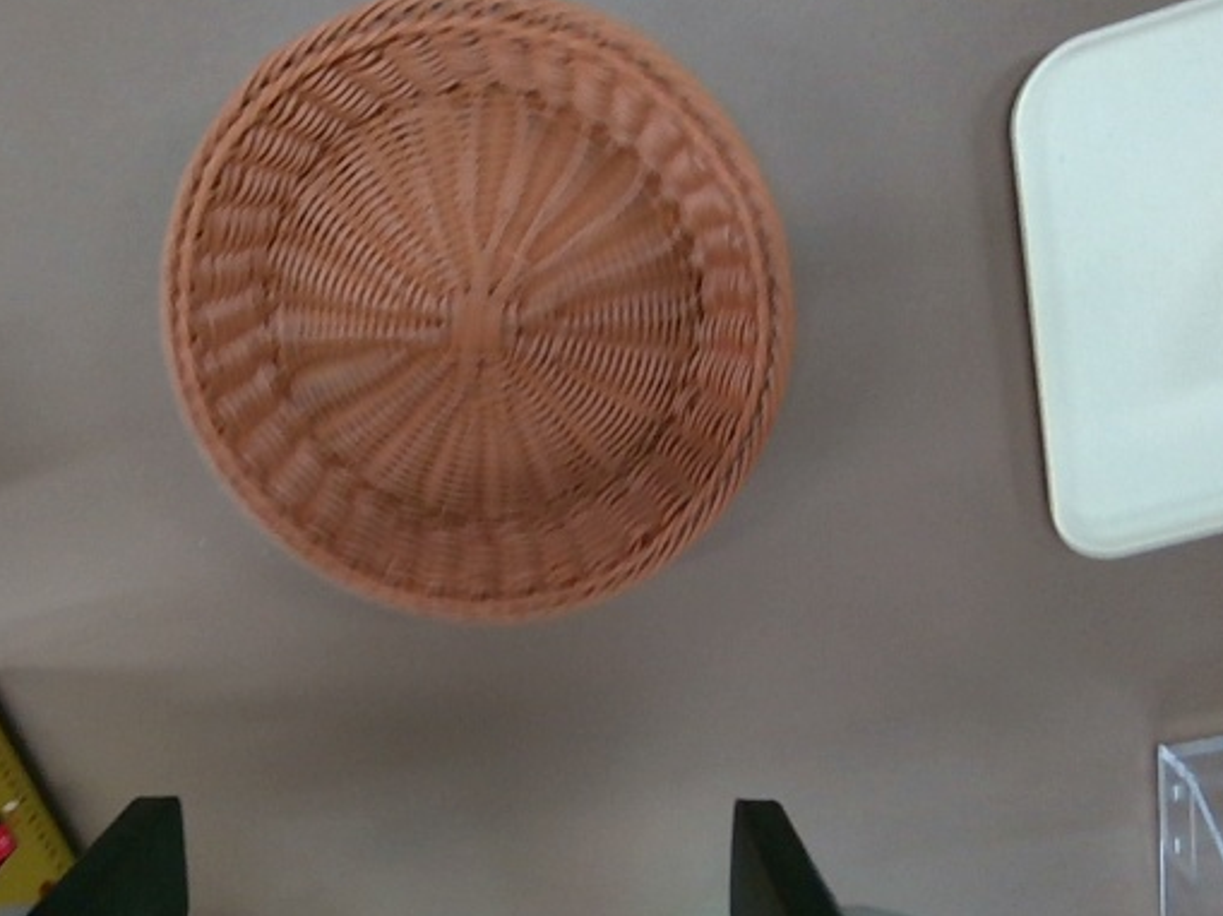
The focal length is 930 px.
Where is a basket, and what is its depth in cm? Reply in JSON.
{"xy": [476, 296], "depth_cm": 46.9}
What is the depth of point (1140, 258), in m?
0.458
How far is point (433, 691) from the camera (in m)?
0.576
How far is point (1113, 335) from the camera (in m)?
0.473
